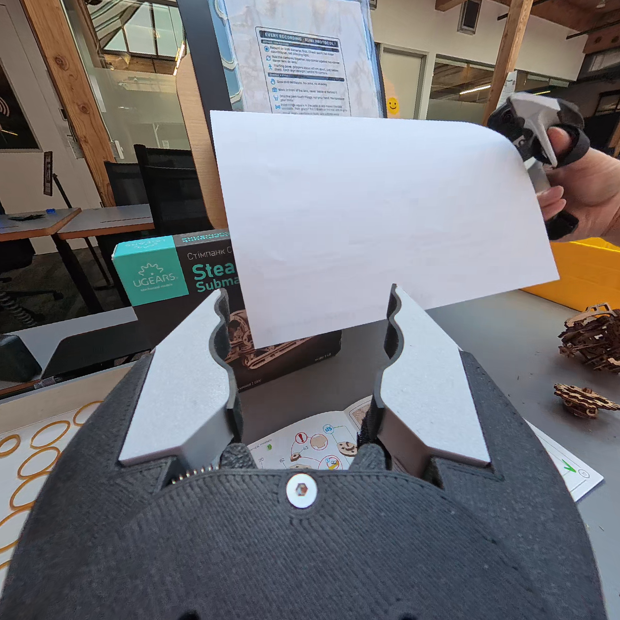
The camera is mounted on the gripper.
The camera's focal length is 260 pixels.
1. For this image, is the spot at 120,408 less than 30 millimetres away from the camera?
no
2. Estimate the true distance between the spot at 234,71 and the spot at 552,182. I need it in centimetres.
39.2 centimetres
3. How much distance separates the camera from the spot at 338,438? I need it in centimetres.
23.0 centimetres
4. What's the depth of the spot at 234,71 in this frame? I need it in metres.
0.328 metres
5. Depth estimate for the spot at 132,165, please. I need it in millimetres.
1868 millimetres
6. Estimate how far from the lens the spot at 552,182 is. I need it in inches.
11.0 inches
